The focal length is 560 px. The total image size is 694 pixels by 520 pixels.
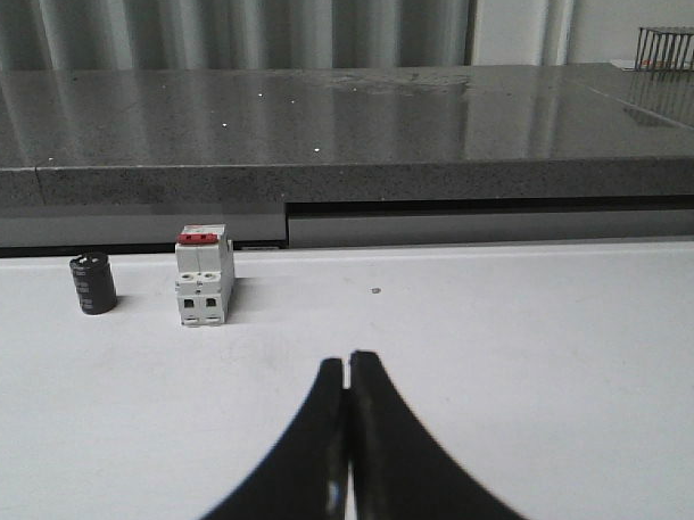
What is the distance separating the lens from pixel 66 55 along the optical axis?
0.985 m

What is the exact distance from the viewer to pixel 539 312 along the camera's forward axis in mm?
481

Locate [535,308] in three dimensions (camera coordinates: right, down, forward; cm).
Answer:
(16.2, 4.2, 48.7)

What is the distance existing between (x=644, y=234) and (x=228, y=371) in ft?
1.518

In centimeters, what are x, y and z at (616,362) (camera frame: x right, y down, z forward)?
(19.9, 7.6, 42.2)

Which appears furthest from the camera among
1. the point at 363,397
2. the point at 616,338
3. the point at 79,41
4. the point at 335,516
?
the point at 79,41

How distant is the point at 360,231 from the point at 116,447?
318 millimetres

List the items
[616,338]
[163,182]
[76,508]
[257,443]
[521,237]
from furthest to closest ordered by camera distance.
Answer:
1. [521,237]
2. [163,182]
3. [616,338]
4. [257,443]
5. [76,508]

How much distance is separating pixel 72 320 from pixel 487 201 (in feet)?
1.351

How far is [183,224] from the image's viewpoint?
1.890ft

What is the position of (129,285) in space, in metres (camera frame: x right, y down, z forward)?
(-0.204, 0.023, 0.528)

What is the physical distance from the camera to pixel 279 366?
1.377 feet

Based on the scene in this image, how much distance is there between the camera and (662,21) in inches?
40.75

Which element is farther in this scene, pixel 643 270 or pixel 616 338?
pixel 643 270

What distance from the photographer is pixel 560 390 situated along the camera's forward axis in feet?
1.293

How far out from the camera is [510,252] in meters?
0.579

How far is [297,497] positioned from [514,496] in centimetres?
28.8

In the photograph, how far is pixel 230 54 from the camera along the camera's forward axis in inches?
40.17

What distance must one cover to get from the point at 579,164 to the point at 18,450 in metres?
0.515

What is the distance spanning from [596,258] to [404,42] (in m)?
0.606

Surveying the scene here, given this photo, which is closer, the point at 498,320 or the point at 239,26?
the point at 498,320

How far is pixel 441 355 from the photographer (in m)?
0.430

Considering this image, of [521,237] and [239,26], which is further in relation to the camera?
[239,26]
